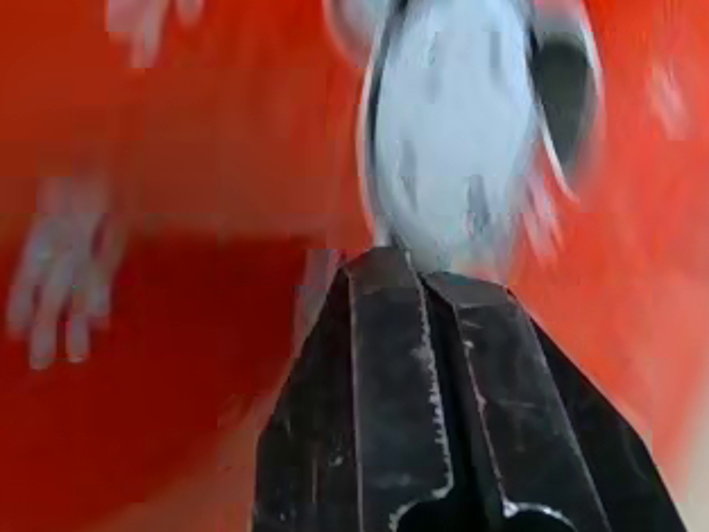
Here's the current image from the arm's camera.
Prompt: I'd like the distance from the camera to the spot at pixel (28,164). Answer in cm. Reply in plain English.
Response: The distance between the lens and the spot at pixel (28,164) is 7.8 cm.

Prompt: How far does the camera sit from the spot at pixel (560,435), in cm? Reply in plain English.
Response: From where the picture was taken, the spot at pixel (560,435) is about 6.9 cm away.

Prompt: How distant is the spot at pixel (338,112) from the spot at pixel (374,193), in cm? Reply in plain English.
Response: As the crow flies, the spot at pixel (374,193) to the spot at pixel (338,112) is 1.2 cm.

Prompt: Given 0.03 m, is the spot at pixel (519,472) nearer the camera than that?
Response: no

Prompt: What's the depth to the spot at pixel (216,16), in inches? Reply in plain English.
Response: Seen from the camera, the spot at pixel (216,16) lies at a depth of 3.4 in.

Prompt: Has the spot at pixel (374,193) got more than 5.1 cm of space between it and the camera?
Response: yes

